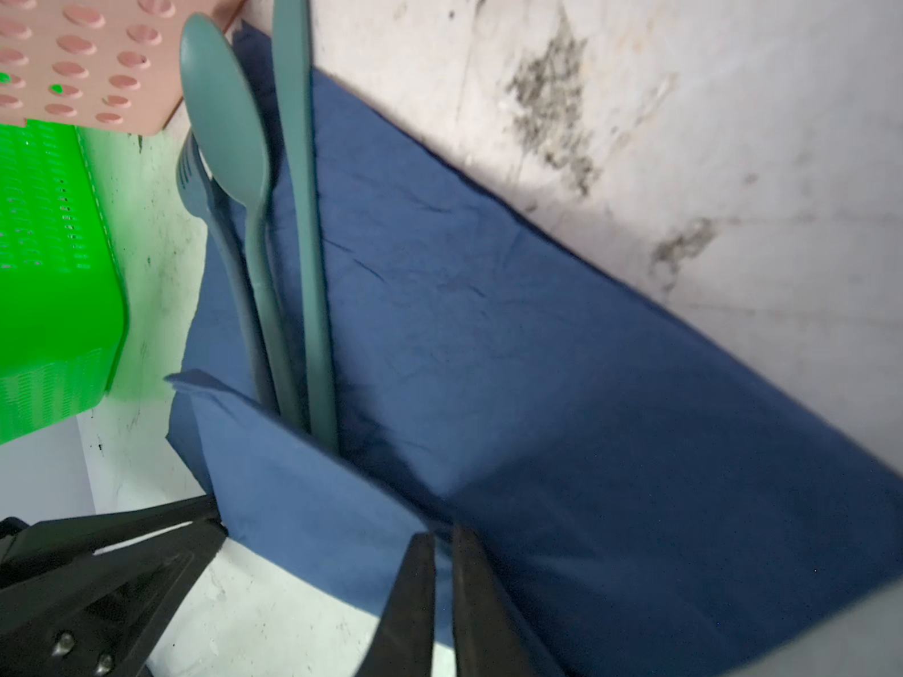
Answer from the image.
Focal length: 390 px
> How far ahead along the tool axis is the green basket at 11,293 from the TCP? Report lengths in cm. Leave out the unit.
15.3
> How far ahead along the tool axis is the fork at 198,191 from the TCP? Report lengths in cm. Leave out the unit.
8.6
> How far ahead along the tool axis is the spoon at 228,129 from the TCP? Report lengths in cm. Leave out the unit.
7.7
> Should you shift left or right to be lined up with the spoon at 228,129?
left
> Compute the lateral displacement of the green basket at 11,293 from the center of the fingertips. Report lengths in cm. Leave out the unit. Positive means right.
-25.0
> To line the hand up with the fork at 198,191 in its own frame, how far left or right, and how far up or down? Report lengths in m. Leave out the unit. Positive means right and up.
[-0.086, 0.067]
